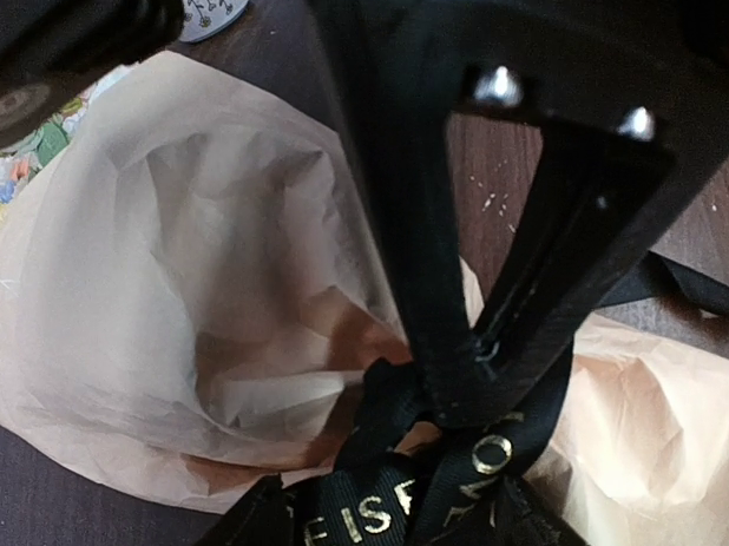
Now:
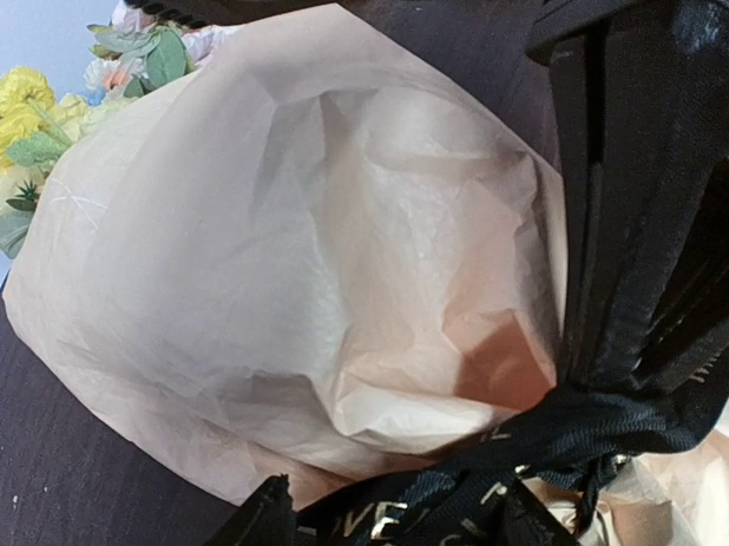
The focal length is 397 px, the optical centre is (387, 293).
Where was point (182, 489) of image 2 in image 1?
[145, 516]
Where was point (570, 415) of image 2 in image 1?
on the gripper
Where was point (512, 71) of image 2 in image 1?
hidden
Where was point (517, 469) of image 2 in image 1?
moved
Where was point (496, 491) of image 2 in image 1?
moved
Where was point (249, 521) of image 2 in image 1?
on the gripper
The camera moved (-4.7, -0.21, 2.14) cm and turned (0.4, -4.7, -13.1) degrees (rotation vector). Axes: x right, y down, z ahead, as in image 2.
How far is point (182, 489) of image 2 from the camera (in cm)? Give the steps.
Match in image 1: (145, 516)
Lens distortion: too large to triangulate
Depth by eye ≈ 16.4 cm
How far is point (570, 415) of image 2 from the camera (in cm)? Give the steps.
Match in image 1: it moves with the camera, so can't triangulate
Depth by eye ≈ 7.5 cm
